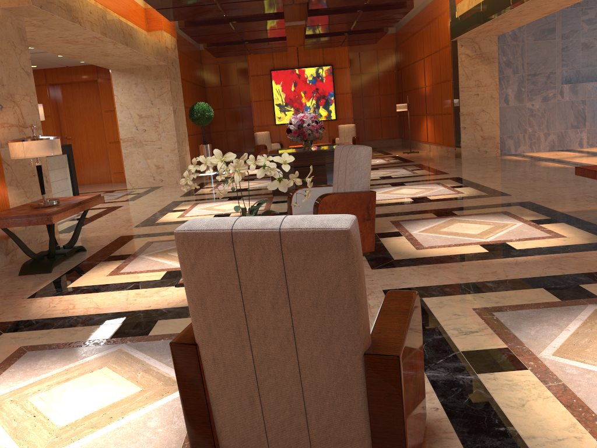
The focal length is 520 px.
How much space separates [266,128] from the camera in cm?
1669

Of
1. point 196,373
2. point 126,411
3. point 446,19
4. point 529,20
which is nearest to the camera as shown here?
point 196,373

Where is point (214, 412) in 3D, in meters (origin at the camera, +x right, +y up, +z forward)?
(-0.27, -0.68, 1.69)

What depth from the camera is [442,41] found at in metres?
12.7

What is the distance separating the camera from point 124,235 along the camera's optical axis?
6.46 m

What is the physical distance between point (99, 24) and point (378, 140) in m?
12.7

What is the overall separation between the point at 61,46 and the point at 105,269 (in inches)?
203

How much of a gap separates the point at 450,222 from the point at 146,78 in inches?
340

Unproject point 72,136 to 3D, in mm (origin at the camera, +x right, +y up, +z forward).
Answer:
(-5987, 1778, 13690)

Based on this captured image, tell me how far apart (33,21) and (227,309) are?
639 centimetres

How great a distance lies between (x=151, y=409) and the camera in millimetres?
2339

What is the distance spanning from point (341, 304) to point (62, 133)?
45.9ft

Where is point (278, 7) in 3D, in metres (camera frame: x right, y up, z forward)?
(-0.37, 3.56, 9.39)

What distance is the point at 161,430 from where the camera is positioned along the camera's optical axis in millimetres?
2163

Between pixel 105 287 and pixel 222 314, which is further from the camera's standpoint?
pixel 105 287

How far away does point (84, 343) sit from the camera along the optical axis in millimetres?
3158

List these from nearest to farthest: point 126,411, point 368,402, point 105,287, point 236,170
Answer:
point 368,402 < point 126,411 < point 236,170 < point 105,287

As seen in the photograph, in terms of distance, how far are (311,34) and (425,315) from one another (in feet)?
37.4

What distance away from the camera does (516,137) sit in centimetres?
1224

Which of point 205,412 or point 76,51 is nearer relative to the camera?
point 205,412

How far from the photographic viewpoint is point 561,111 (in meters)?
12.2

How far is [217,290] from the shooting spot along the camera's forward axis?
5.02 feet

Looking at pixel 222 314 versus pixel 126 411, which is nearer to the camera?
pixel 222 314
